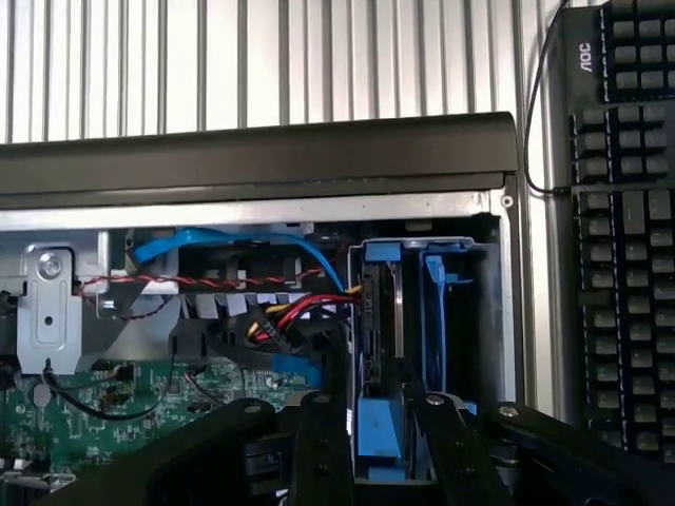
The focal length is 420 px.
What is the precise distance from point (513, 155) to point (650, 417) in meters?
0.245

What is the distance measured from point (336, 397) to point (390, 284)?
0.332 ft

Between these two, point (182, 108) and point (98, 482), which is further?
point (182, 108)

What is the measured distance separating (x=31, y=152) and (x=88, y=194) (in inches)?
1.67

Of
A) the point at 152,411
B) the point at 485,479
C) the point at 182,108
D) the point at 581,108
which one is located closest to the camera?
the point at 485,479

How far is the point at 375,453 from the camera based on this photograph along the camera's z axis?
0.194 meters

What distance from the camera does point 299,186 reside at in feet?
0.629

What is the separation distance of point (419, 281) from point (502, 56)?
0.814ft

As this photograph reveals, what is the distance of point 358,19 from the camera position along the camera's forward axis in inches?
14.92

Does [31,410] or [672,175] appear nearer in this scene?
[672,175]

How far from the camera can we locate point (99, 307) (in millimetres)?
212

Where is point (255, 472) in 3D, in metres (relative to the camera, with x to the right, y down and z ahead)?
(-0.019, 0.051, 0.097)

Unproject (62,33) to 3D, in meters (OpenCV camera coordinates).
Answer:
(-0.276, -0.226, 0.413)

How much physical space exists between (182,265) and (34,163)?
0.098 meters

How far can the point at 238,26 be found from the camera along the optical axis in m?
0.393

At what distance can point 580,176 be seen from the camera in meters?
0.314

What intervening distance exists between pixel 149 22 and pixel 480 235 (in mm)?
394

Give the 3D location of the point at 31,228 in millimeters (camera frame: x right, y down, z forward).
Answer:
(-158, -15, 211)

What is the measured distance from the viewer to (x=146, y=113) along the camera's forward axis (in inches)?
15.71

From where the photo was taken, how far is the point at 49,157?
0.210 meters

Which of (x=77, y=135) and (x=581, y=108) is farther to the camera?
(x=77, y=135)

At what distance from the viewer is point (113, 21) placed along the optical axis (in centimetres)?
40.8

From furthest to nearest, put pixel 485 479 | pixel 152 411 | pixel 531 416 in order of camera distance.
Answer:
1. pixel 152 411
2. pixel 531 416
3. pixel 485 479
